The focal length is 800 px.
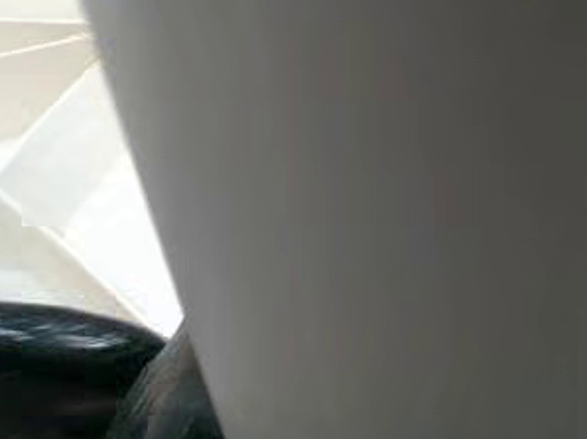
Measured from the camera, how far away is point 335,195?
5.2cm

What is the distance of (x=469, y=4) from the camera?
4.3 cm

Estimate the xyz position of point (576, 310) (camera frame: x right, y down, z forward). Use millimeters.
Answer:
(19, 6, 53)

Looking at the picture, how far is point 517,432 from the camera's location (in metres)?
0.060

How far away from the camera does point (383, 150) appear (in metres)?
0.049

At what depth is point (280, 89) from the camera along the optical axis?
0.162 feet

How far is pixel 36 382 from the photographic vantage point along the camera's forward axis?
93 mm

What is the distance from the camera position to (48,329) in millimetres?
96

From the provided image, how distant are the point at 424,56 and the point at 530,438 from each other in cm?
3.2

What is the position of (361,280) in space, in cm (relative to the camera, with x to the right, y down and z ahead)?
(0.5, 0.4, 5.5)

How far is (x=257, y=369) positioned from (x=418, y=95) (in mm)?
29

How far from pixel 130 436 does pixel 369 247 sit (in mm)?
33

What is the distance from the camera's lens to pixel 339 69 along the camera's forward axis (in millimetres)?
47

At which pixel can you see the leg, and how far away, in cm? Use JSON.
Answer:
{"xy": [499, 115], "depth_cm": 4.6}
